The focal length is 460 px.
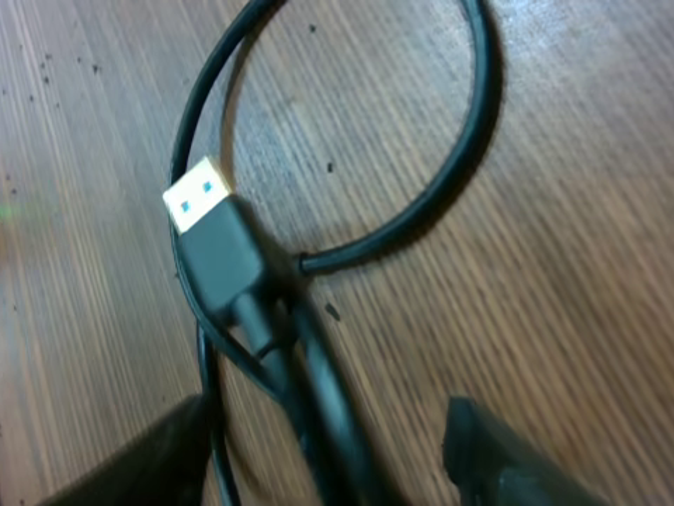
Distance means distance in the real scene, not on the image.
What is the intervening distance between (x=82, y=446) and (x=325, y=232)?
196 mm

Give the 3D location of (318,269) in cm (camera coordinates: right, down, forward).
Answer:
(-0.6, 0.5, 13.9)

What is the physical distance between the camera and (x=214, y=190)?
0.085 metres

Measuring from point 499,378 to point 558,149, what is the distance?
56 mm

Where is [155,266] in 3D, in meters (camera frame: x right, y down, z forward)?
(-0.078, 0.006, 0.195)

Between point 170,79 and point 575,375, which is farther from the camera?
point 170,79

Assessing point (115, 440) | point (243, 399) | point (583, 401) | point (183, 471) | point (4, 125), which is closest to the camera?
point (183, 471)

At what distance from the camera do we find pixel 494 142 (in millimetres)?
110

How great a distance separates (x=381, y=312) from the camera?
0.426 feet

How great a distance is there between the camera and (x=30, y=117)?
10.65 inches

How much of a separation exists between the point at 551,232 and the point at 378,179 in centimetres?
4.8

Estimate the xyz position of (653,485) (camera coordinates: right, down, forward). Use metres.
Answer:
(0.065, 0.048, 0.093)

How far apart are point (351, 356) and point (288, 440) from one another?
0.041 metres

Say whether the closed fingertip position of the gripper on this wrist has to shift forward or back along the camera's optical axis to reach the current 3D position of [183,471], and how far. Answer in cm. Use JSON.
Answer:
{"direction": "back", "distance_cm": 1.9}

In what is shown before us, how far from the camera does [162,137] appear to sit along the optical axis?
190mm

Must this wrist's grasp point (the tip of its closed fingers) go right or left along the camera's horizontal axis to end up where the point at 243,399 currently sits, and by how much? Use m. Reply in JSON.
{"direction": "left", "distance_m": 0.033}

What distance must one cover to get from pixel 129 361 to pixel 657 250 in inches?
8.06

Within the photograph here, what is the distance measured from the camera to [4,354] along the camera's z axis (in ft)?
0.986

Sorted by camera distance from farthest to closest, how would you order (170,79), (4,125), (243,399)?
(4,125) → (170,79) → (243,399)

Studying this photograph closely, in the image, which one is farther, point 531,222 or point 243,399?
point 243,399

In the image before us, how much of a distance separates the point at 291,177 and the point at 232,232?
0.071 metres

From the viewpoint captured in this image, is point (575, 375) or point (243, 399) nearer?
point (575, 375)

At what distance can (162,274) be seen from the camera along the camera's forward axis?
0.192 m

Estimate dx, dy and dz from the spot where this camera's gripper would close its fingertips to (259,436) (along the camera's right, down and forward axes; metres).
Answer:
(-0.027, 0.030, 0.065)

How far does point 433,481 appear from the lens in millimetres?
121

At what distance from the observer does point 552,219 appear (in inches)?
4.06

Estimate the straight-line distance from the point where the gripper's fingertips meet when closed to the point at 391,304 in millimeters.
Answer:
42
